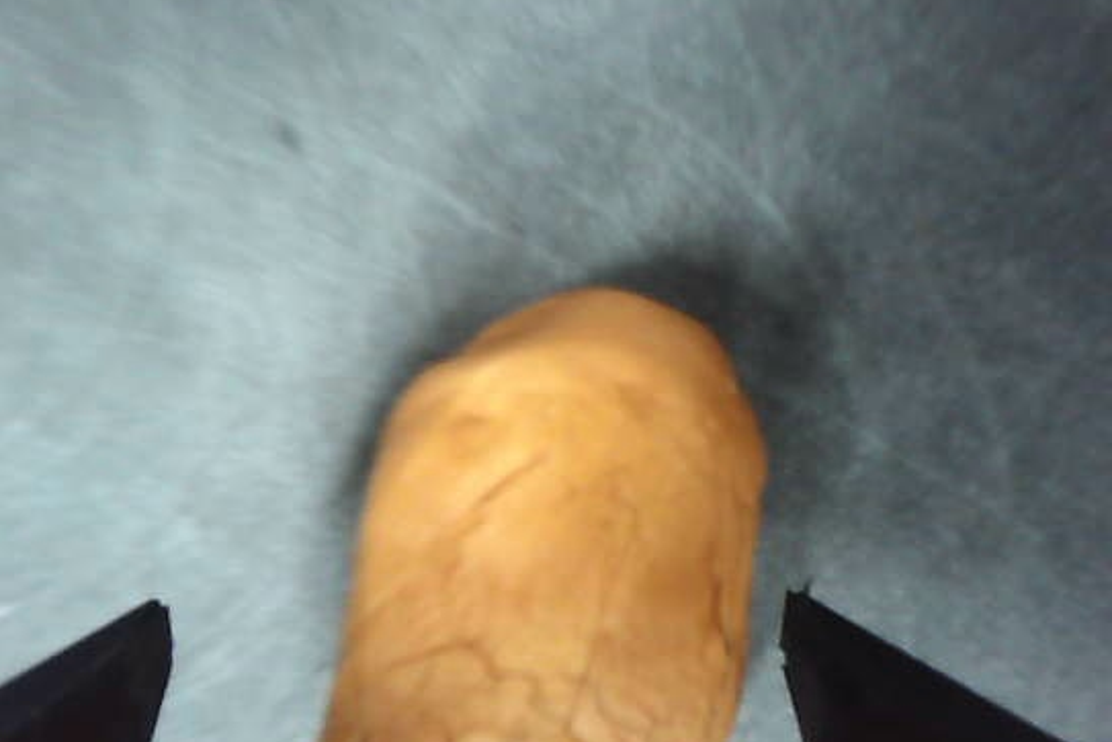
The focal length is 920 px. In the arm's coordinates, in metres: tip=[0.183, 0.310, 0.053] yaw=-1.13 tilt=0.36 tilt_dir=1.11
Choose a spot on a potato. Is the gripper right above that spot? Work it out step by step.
Potato: pixel (549, 605)
Spot straight below the gripper: (480, 629)
Offset right in the picture: about 0.011 m
Offset up in the picture: about 0.010 m
Picture right, in the arm's axes = (cos(yaw), sin(yaw)) = (cos(-1.13), sin(-1.13)) = (0.427, -0.904)
Picture up, in the arm's axes = (-sin(yaw), cos(yaw)) = (0.904, 0.427)
Move = offset right * picture right + offset up * picture up = 0.011 * (0.427, -0.904) + 0.010 * (0.904, 0.427) = (0.014, -0.006) m
New position = tip + move = (0.183, 0.310) + (0.014, -0.006) = (0.197, 0.304) m
Length of the move = sqrt(0.014^2 + (-0.006)^2) = 0.015 m
Lined up (within 0.02 m)? 0.015 < 0.02, so yes
